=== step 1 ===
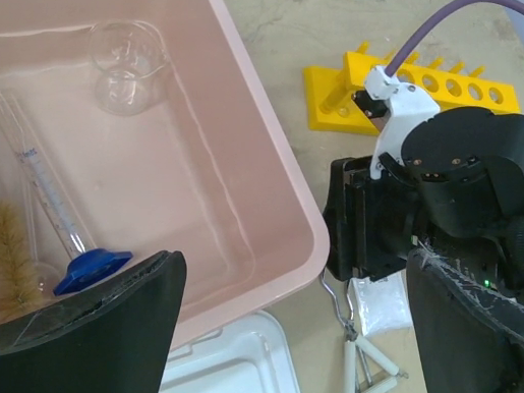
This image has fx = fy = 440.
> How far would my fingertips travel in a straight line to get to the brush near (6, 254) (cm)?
25.4 cm
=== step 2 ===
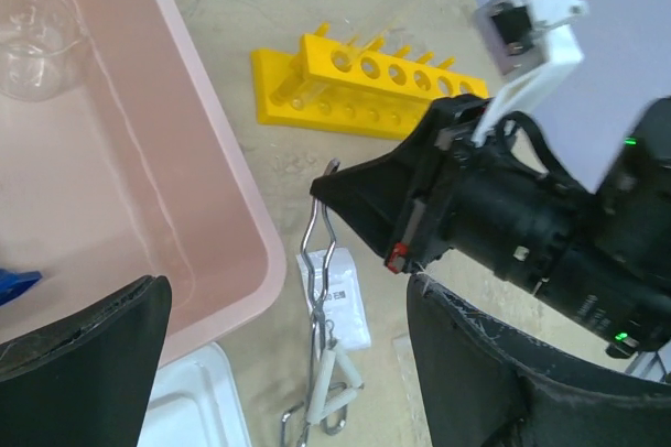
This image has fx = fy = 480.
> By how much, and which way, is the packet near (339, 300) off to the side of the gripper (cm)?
right: 3.4 cm
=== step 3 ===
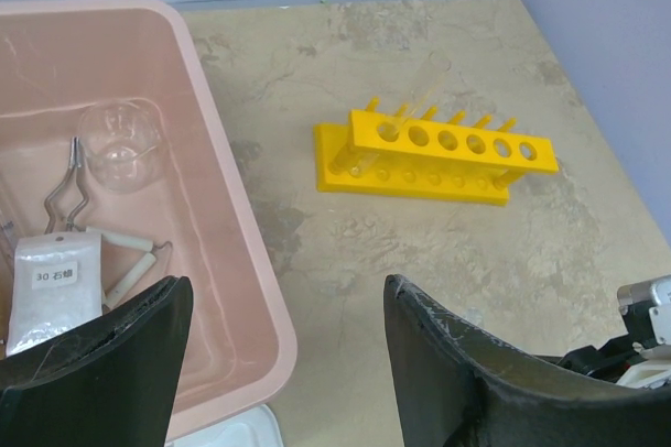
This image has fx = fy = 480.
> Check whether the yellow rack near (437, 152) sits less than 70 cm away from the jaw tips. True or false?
true
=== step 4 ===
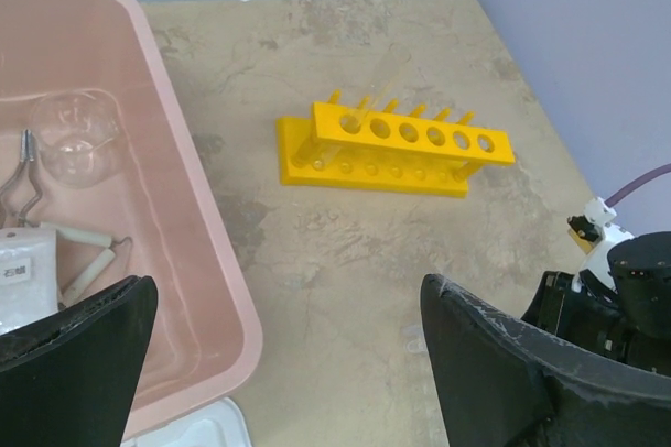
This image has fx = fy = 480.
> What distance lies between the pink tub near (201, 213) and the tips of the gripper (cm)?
15.4 cm
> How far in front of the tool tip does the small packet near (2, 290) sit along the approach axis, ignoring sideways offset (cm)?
8.8 cm
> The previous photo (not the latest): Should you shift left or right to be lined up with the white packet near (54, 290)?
left
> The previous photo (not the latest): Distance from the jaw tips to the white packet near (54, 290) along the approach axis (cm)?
9.8 cm
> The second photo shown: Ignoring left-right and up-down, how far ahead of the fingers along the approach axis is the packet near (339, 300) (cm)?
15.0 cm
